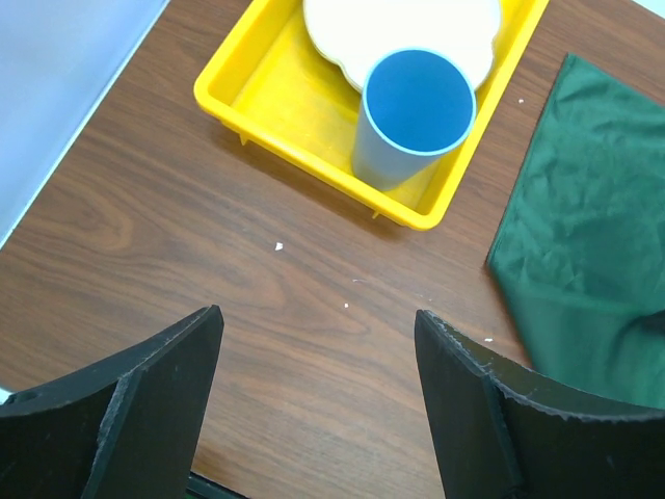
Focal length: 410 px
Euclidean distance point (x=261, y=187) to the yellow tray at pixel (x=291, y=114) = 85mm.
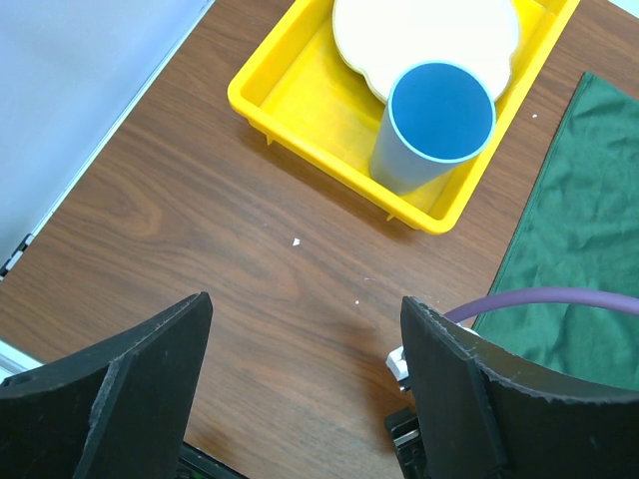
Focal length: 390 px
Euclidean distance the tray at pixel (x=301, y=100) to point (x=339, y=290) = 215mm.
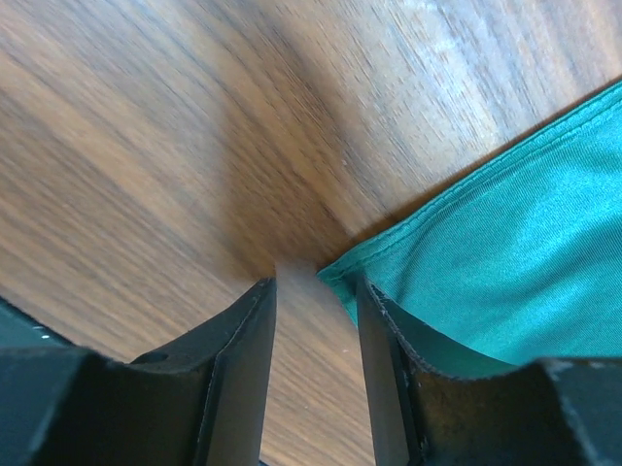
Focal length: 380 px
Euclidean distance point (x=585, y=209) to the napkin at pixel (x=505, y=234) = 29mm.
